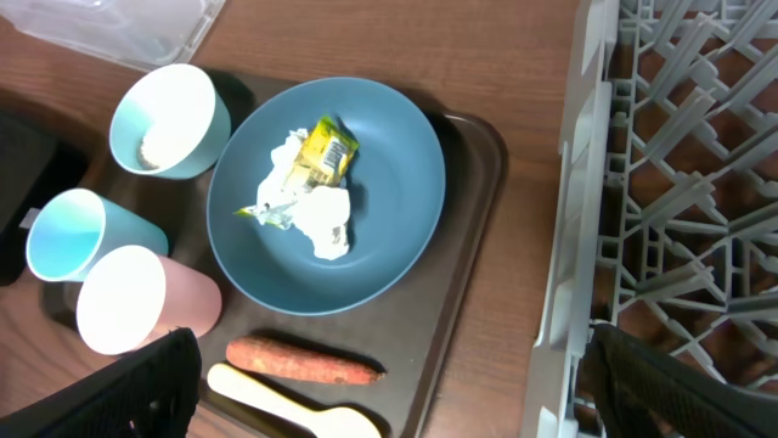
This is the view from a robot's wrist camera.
Were the pink cup dragged directly toward the gripper, would it drift left or right in this view? -> Right.
From the camera's perspective, should a hand pushing the pink cup sideways toward the gripper start on its right or left side? -> Left.
